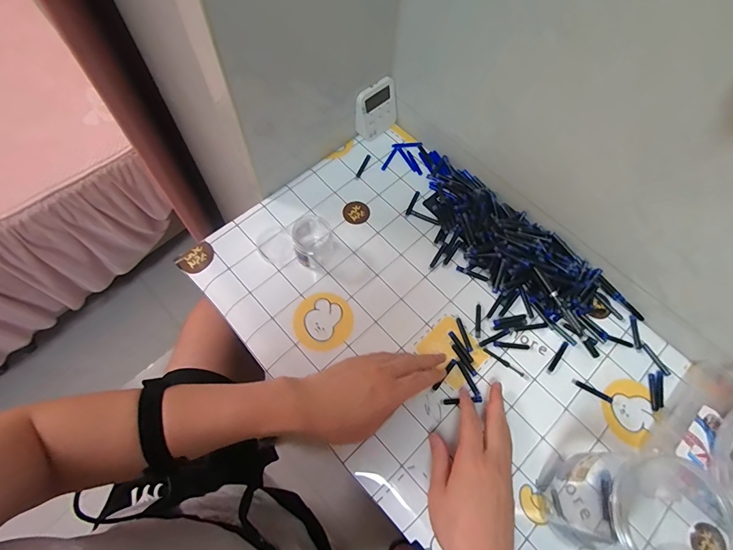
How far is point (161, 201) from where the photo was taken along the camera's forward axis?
101.3 centimetres

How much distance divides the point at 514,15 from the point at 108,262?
1060 millimetres

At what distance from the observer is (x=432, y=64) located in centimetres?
57.0

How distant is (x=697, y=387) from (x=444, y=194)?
0.420 m

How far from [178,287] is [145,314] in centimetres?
13.6

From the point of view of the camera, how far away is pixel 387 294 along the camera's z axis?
1.754ft

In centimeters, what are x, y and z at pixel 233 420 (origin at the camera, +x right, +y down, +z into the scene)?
(-12.3, 13.4, 35.9)

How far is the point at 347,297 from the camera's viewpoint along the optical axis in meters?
0.528

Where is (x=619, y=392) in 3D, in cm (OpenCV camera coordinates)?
(32.7, 15.2, 50.3)

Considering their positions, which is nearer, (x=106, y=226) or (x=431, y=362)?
(x=431, y=362)

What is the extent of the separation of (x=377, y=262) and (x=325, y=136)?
0.234 m

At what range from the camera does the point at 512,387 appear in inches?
19.59

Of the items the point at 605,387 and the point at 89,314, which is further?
the point at 89,314

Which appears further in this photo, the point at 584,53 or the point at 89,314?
the point at 89,314

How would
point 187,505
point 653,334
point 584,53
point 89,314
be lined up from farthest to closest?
point 89,314 → point 653,334 → point 187,505 → point 584,53

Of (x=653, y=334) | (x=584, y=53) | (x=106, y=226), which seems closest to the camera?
(x=584, y=53)

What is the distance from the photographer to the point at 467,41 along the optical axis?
51.8 centimetres

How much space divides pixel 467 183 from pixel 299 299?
1.043 ft

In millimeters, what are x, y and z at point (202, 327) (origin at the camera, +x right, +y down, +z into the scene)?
(-282, 90, 667)

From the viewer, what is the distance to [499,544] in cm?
34.4

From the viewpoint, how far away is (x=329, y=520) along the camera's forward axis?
100.6 centimetres

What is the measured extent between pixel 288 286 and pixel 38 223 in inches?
26.72

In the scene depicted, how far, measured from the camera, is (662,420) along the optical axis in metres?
0.487
